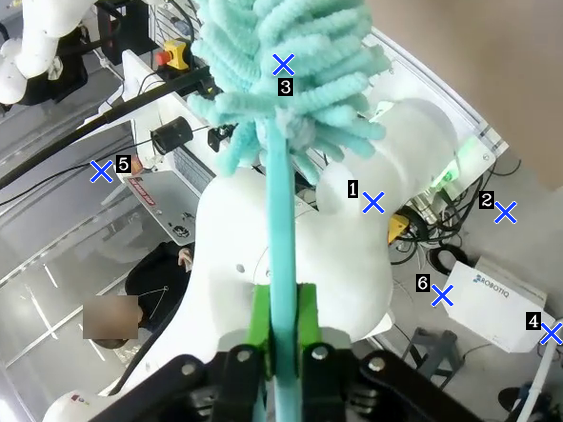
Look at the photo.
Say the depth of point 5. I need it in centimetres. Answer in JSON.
{"answer_cm": 299.6}

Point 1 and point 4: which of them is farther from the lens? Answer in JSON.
{"answer": "point 4"}

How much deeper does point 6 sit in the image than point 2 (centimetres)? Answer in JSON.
{"answer_cm": 26.7}

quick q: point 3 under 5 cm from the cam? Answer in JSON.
{"answer": false}

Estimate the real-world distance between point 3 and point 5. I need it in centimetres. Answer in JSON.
{"answer_cm": 338.5}

